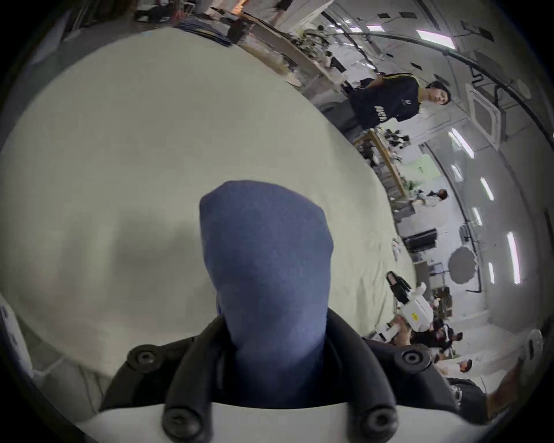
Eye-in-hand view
Pixel (157, 163) is at a depth of 0.179 m.
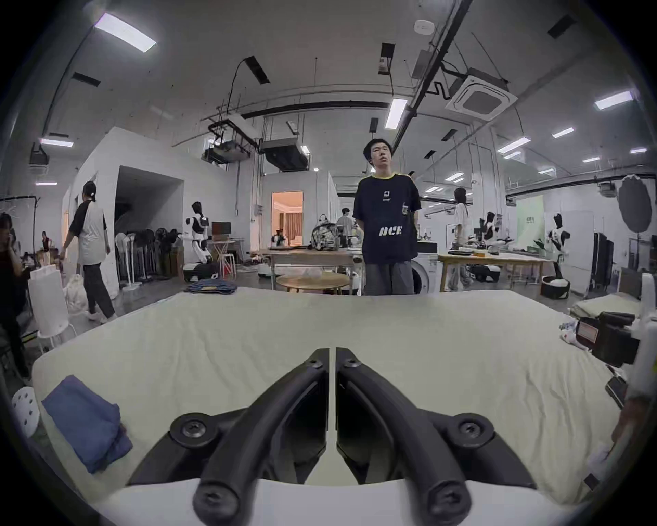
Pixel (328, 102) is at a depth of 3.189 m.
